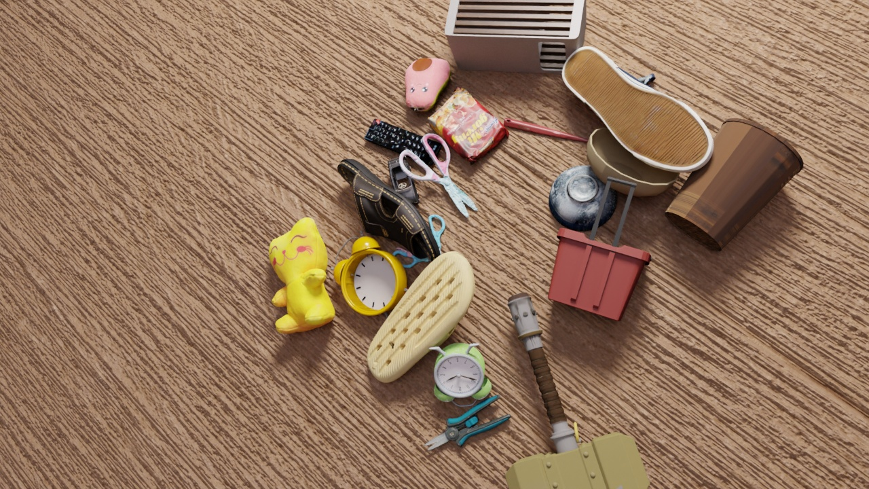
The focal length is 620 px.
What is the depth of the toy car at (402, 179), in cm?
112.5
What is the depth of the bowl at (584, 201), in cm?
103.7
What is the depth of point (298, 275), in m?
1.056
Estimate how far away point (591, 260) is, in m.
0.909
